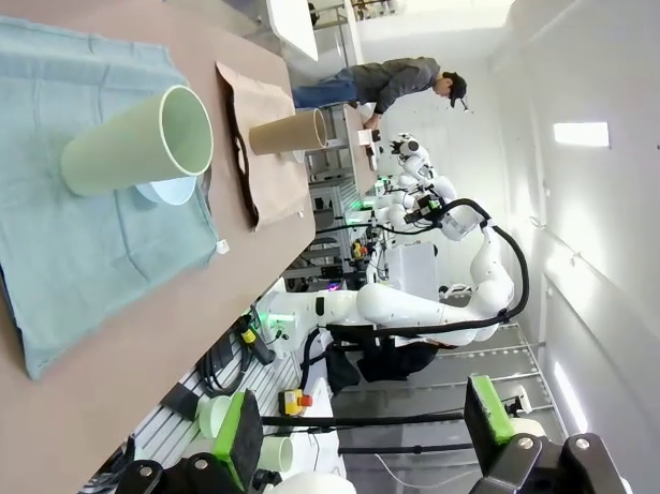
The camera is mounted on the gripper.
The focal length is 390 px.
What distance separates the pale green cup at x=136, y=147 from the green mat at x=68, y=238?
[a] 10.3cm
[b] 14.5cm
b
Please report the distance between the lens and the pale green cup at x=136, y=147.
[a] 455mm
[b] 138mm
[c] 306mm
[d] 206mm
c
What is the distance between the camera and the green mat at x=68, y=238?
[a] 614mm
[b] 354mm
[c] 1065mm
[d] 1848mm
b
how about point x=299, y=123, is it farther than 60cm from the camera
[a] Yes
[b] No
a
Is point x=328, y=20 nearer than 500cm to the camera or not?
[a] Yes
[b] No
a
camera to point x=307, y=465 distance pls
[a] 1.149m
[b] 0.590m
a
